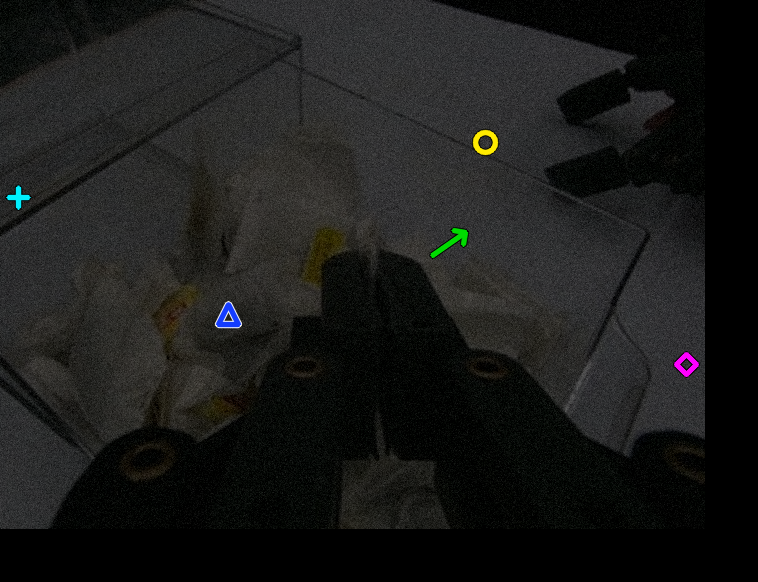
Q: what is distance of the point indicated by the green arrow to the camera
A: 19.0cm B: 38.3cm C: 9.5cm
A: A
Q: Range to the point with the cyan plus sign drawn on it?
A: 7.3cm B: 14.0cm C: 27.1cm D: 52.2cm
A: C
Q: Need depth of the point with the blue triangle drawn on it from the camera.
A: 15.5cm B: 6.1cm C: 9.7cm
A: A
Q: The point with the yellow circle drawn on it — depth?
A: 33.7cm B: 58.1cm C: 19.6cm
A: A
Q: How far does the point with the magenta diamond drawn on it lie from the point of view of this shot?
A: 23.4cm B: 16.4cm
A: A
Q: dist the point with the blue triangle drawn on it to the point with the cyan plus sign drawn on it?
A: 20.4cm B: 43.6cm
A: A
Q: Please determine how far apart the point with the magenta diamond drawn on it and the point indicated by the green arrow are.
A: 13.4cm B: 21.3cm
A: A
